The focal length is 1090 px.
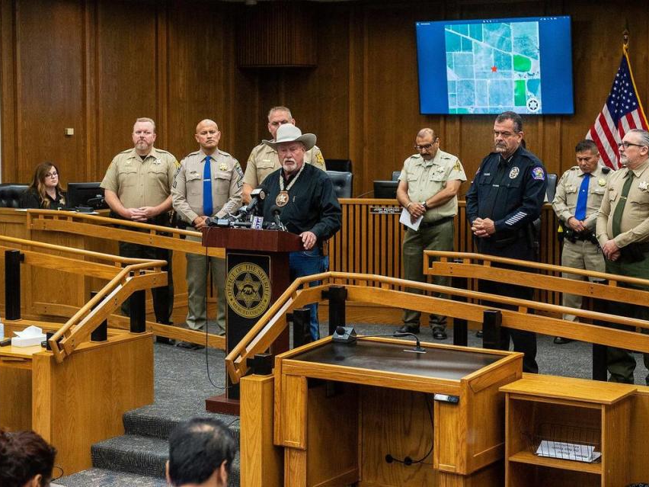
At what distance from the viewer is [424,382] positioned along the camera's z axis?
4.19 m

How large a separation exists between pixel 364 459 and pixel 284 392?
2.07 feet

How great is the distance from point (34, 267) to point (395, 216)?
2581 mm

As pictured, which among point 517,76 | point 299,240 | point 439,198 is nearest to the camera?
point 299,240

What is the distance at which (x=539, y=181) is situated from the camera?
6039mm

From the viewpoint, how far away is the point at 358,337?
5.05 meters

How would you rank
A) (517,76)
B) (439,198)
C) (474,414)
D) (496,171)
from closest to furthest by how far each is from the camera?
(474,414) → (496,171) → (439,198) → (517,76)

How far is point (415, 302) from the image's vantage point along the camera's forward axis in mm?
4951

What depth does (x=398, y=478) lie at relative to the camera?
15.9 feet

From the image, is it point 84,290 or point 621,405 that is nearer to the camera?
point 621,405

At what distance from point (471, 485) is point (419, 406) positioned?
63 cm

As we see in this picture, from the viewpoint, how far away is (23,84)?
376 inches

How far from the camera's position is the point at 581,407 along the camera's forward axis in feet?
14.6

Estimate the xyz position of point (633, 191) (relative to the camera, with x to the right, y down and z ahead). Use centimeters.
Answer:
(168, -28, 589)

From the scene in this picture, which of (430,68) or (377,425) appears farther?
(430,68)

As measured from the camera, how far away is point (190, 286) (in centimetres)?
722

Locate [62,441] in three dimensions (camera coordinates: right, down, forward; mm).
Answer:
(-1247, 944, 5180)

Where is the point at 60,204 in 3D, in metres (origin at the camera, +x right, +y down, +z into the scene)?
(-1.92, -0.28, 7.90)

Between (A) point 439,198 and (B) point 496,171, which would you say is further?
(A) point 439,198

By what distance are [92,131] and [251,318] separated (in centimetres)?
532

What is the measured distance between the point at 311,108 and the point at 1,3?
3443mm

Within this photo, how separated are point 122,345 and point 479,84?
5.85 metres

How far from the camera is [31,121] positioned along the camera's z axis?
9.65 meters
